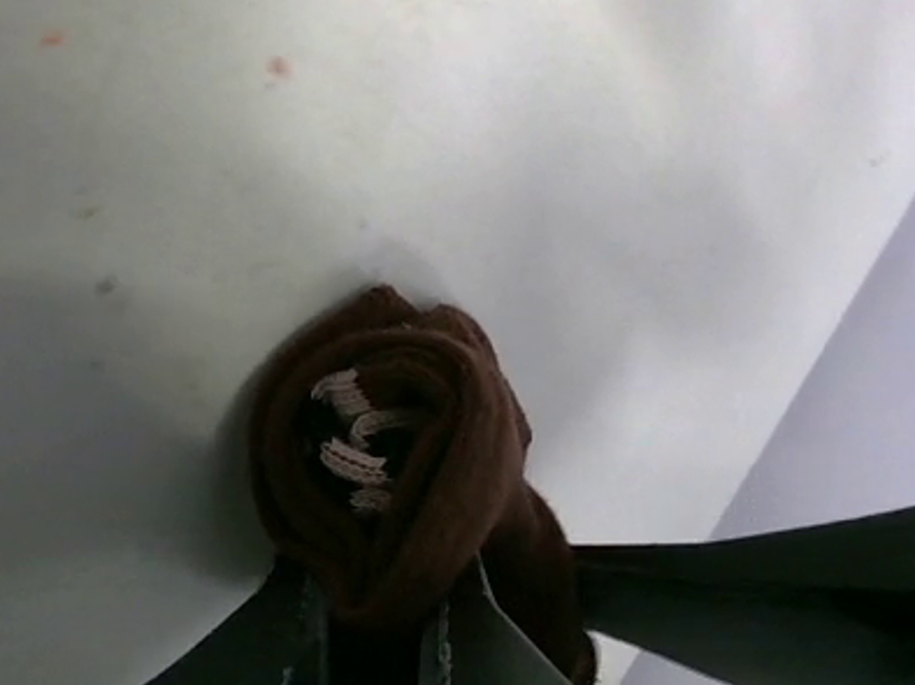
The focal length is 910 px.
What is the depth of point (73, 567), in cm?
11.9
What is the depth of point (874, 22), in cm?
25.9
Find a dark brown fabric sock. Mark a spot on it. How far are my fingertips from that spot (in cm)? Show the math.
Where the fingertips would meet: at (394, 541), depth ≈ 14.9 cm
Dark brown fabric sock: at (391, 437), depth ≈ 12.1 cm
Forward = object depth - fingertip depth = 12.1 - 14.9 = -2.8 cm
Right of the fingertips ≈ 0.1 cm
Down from the fingertips ≈ -1.7 cm
Distance = sqrt(forward^2 + right^2 + down^2) = sqrt((-2.8)^2 + 0.1^2 + (-1.7)^2) = 3.3 cm
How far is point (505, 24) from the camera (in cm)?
13.0
